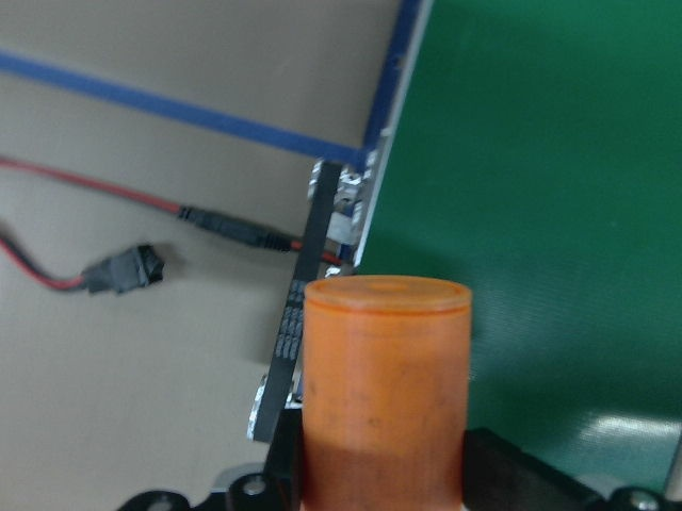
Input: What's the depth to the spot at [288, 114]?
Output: 26.1 centimetres.
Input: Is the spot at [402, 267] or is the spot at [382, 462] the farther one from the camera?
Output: The spot at [402, 267].
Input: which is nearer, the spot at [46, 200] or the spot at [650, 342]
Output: The spot at [650, 342].
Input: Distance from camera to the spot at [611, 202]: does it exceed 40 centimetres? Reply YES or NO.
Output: NO.
